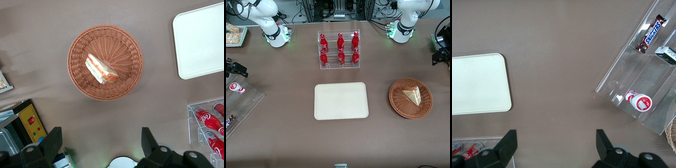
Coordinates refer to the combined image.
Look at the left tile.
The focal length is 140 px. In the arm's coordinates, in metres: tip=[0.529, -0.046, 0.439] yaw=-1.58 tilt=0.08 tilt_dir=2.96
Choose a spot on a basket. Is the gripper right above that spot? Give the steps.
Basket: at (105, 62)
Going straight down, the gripper lands at: (110, 77)
Gap right in the image ≈ -0.021 m
Gap up in the image ≈ 0.048 m
Image right, in the arm's axes = (cos(yaw), sin(yaw)) = (cos(-1.58), sin(-1.58)) = (-0.009, -1.000)
Image up, in the arm's axes = (-sin(yaw), cos(yaw)) = (1.000, -0.009)
Move = gap right · image right + gap up · image up = -0.021 · (-0.009, -1.000) + 0.048 · (1.000, -0.009) = (0.048, 0.021) m
Goal = tip + move = (0.529, -0.046) + (0.048, 0.021) = (0.577, -0.025) m
Distance to move = √(0.048² + 0.021²) = 0.052 m
Lined up (within 0.02 m)? 0.052 ≥ 0.02, so no
